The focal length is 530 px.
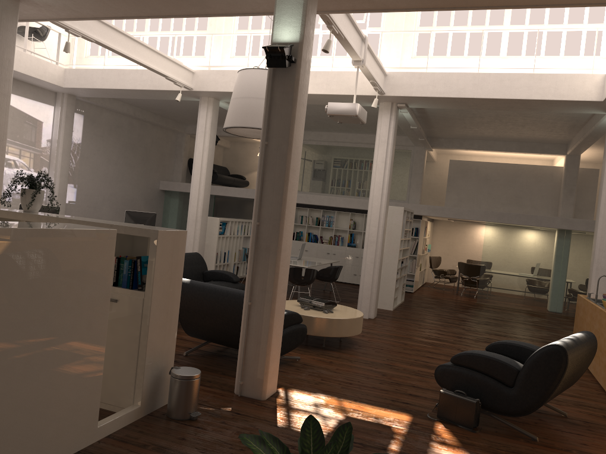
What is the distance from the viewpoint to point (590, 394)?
311 inches

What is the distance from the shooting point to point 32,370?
12.9 ft

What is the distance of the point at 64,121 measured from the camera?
599 inches

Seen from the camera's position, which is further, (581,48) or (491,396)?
(581,48)

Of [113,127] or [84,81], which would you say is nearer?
[84,81]

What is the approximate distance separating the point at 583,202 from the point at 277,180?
1429cm

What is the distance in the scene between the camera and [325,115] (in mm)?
16081

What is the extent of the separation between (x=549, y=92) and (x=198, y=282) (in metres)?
7.75

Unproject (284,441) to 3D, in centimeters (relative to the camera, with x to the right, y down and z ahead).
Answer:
(-18, 209, 514)

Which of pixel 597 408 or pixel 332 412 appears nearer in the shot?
pixel 332 412

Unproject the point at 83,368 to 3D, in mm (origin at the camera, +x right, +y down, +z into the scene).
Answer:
(-1859, 1197, 4459)

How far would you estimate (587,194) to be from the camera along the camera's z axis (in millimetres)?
16933

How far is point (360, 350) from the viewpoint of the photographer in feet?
29.8

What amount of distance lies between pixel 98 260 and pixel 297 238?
48.2 ft

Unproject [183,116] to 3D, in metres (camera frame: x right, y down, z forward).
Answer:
(-4.31, -4.00, 18.98)

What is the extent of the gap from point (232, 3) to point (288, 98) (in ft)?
6.82

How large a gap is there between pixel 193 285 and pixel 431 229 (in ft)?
50.7

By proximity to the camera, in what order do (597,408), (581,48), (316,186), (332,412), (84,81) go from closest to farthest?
1. (332,412)
2. (597,408)
3. (581,48)
4. (84,81)
5. (316,186)

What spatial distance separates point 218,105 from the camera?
13.9 metres

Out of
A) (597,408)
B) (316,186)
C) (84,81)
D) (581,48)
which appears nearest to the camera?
(597,408)

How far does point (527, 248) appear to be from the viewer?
16523mm

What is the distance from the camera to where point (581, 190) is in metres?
17.0

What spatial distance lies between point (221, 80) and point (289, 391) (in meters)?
8.48
